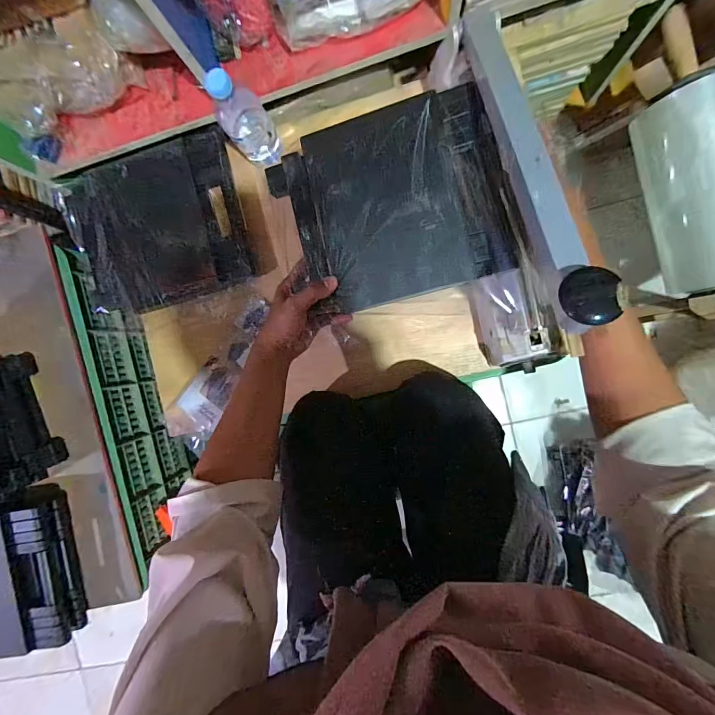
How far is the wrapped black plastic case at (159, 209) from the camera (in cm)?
52.3
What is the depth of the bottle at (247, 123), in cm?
44.1
